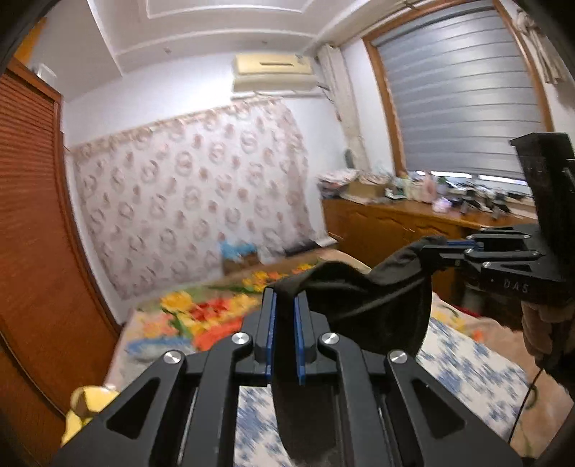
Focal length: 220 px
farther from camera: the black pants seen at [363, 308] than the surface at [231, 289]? no
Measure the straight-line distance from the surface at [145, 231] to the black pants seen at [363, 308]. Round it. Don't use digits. two hundred five centimetres
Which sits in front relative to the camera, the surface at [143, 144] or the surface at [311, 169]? the surface at [143, 144]
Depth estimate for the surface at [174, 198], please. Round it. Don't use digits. one hundred seventy-six centimetres
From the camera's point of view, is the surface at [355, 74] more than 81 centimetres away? yes
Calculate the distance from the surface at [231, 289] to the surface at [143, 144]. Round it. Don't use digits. one hundred forty-nine centimetres
